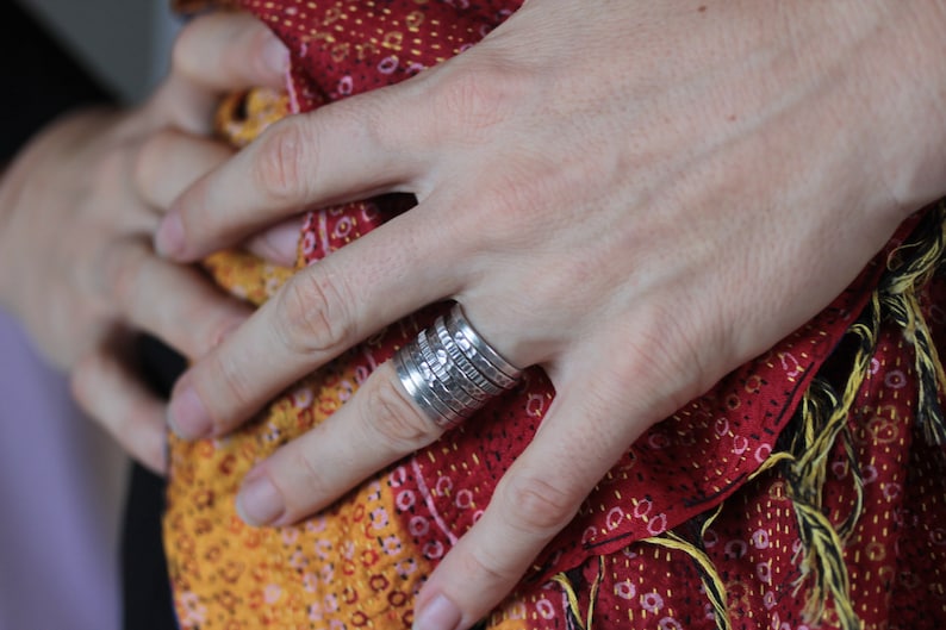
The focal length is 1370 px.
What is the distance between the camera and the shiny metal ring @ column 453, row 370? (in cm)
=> 30.7 cm
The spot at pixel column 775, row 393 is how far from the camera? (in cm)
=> 30.4 cm
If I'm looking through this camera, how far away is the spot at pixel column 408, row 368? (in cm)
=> 31.2 cm
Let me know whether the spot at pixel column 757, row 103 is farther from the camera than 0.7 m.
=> No
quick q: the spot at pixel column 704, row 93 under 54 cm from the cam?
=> Yes
